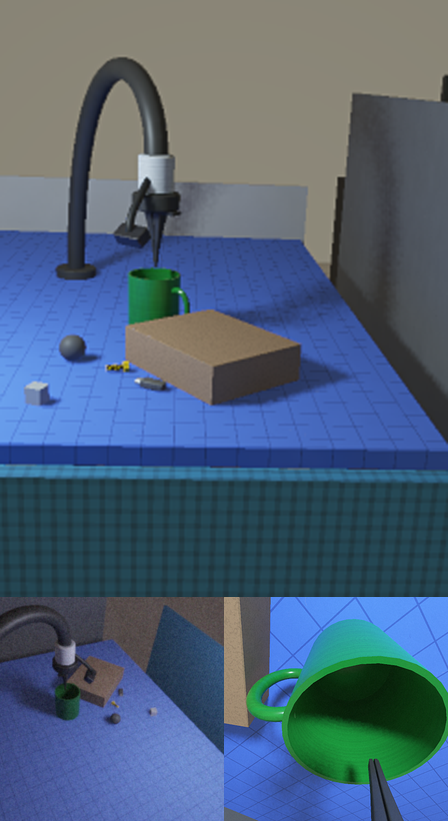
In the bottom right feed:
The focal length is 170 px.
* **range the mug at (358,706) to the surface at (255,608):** 13.0 centimeters
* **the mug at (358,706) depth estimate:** 19.4 centimeters
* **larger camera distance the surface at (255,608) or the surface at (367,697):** The surface at (367,697)
